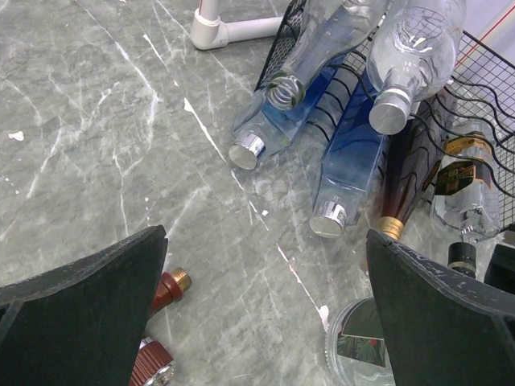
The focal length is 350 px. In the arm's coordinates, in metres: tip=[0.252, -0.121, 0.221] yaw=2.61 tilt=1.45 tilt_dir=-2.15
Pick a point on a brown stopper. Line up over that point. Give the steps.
Brown stopper: at (168, 285)
Spot straight below the gripper: (192, 325)
Error right in the image ≈ -0.027 m
Error up in the image ≈ 0.027 m
Image right, in the arm's axes = (cos(yaw), sin(yaw)) = (cos(2.61), sin(2.61)) = (-0.862, 0.507)
Image up, in the arm's axes = (-sin(yaw), cos(yaw)) = (-0.507, -0.862)
Move = error right · image right + error up · image up = -0.027 · (-0.862, 0.507) + 0.027 · (-0.507, -0.862) = (0.010, -0.037) m
New position = tip + move = (0.252, -0.121) + (0.010, -0.037) = (0.262, -0.158) m
Distance to move = √(0.010² + (-0.037)²) = 0.038 m
Lined up already (within 0.02 m)? 0.038 ≥ 0.02, so no
